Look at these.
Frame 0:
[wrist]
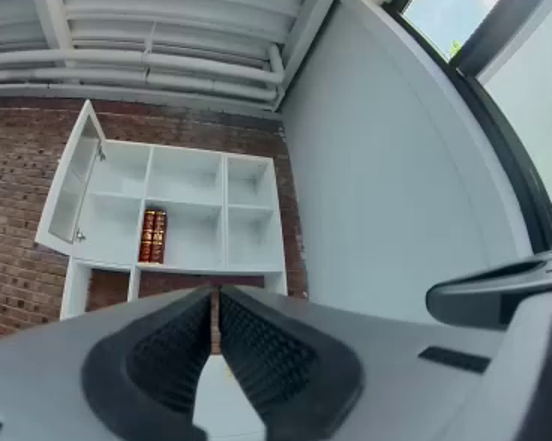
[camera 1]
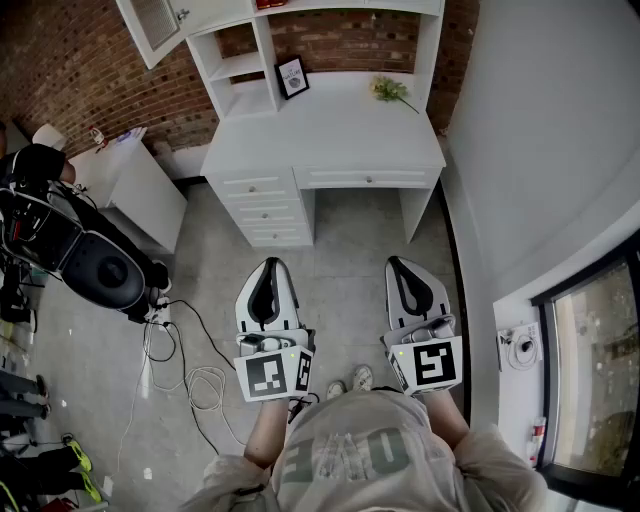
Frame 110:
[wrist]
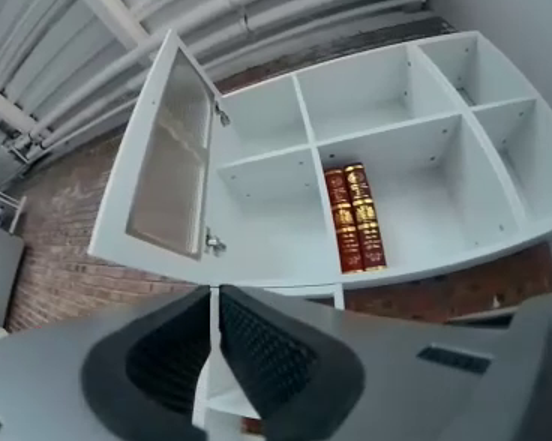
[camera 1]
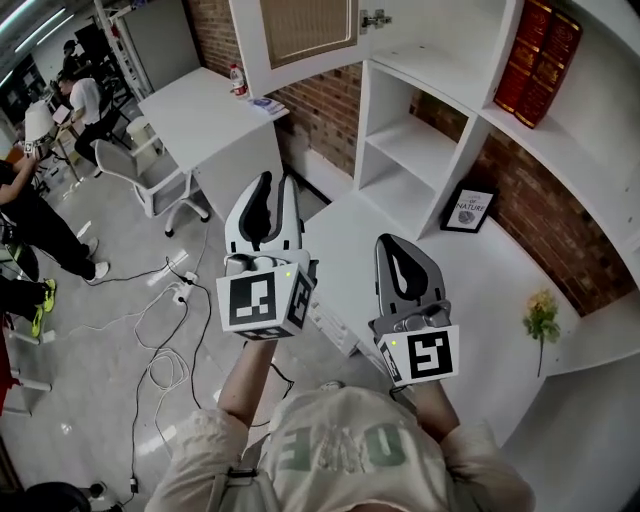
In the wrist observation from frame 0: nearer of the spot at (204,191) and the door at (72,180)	The door at (72,180).
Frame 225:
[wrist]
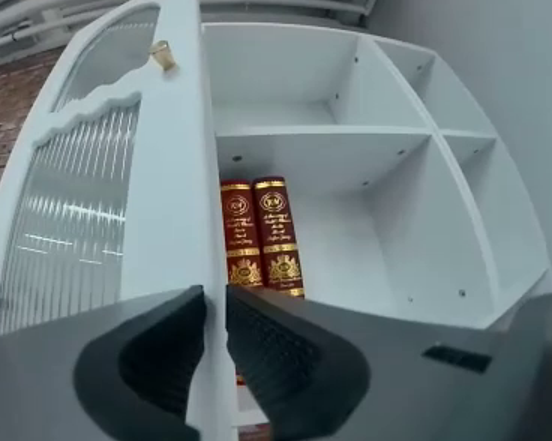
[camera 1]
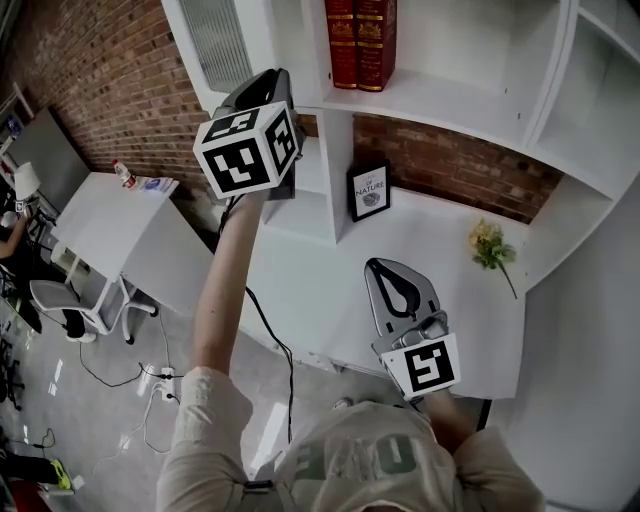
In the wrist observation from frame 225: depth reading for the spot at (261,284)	299 millimeters.
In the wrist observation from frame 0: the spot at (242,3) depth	1150 millimeters.
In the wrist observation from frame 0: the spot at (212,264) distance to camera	1239 millimeters.
